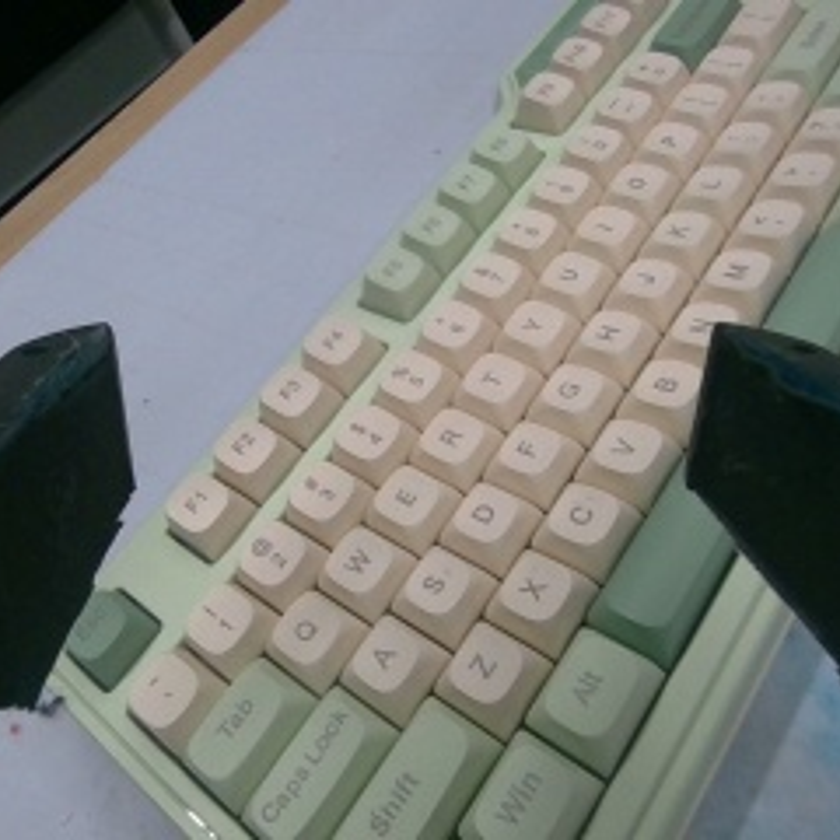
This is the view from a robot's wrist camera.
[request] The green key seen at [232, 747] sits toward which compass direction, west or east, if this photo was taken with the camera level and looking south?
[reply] east
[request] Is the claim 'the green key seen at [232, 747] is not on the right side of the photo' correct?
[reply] yes
